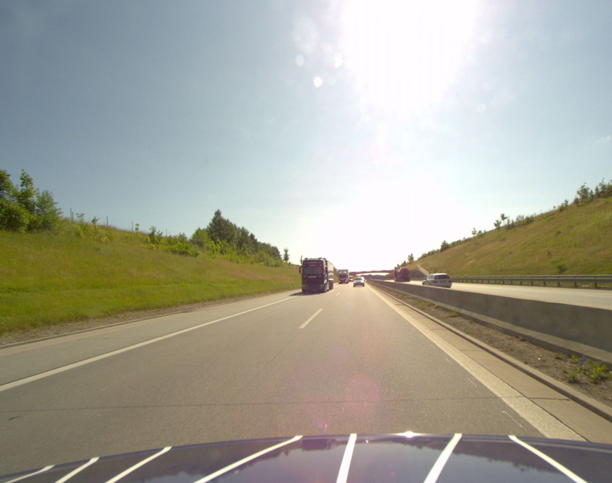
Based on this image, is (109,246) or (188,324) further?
(109,246)

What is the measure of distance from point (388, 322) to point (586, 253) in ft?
95.8

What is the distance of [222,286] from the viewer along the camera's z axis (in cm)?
3089

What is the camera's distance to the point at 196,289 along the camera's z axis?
26.1m

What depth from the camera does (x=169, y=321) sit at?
14400 millimetres

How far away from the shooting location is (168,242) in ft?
144

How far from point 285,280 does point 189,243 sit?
19213 mm

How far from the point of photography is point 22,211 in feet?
75.0

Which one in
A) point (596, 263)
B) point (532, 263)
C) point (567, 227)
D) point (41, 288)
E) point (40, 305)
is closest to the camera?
point (40, 305)

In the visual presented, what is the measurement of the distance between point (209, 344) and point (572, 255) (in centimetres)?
3637

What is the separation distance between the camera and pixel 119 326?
44.1 feet

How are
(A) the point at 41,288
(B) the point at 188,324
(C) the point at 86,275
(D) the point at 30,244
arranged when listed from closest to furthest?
1. (B) the point at 188,324
2. (A) the point at 41,288
3. (C) the point at 86,275
4. (D) the point at 30,244

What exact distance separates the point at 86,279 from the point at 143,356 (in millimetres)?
13887

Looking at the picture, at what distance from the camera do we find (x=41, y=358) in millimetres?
8097

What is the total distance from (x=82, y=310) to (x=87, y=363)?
7947 millimetres

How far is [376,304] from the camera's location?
666 inches

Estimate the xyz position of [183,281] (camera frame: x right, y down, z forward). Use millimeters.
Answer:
(-9469, 3426, 26535)

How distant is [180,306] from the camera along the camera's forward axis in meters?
20.0

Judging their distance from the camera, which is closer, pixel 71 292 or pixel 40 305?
pixel 40 305

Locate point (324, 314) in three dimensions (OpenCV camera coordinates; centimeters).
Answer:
(94, 328, 1345)

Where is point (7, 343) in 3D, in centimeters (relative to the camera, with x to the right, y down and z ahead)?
(-873, 315, 1049)

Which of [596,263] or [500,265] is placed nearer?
[596,263]

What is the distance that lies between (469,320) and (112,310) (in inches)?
612
